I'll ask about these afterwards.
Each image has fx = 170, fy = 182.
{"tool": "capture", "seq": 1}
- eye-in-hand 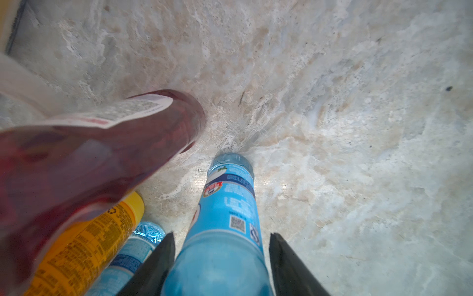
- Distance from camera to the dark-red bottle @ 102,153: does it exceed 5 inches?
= no
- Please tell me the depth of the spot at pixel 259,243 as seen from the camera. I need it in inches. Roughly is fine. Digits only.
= 3
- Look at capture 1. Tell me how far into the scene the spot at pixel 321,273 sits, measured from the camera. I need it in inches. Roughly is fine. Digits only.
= 9
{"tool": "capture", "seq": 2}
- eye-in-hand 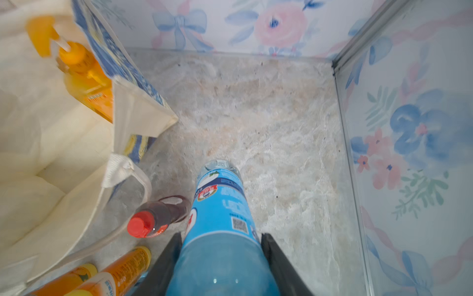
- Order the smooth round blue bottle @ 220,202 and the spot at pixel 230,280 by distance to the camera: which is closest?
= spot at pixel 230,280
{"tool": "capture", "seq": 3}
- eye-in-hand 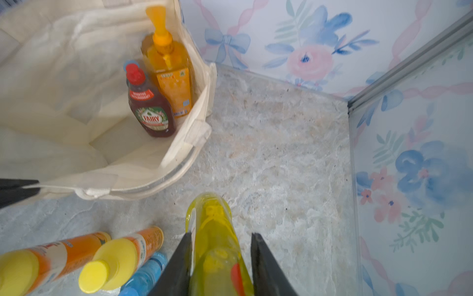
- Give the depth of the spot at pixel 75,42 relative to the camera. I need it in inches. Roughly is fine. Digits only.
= 11
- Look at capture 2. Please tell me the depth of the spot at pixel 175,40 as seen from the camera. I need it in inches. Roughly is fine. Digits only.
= 20
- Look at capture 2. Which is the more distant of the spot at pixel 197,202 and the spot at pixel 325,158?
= spot at pixel 325,158
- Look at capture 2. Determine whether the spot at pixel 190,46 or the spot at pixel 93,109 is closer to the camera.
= spot at pixel 93,109
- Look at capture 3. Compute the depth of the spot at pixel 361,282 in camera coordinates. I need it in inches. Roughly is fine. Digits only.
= 17
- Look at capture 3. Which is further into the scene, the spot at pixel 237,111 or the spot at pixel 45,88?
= spot at pixel 237,111
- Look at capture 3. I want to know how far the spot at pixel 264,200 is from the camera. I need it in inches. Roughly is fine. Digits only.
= 18
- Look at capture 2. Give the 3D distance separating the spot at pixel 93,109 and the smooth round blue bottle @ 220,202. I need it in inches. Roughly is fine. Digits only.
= 13
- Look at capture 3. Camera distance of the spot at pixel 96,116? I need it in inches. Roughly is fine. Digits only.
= 16
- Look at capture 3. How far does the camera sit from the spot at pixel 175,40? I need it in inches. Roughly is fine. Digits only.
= 13
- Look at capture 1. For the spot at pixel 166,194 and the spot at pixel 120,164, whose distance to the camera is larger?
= spot at pixel 166,194
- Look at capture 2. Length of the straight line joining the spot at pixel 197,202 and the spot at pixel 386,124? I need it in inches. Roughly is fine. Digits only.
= 20
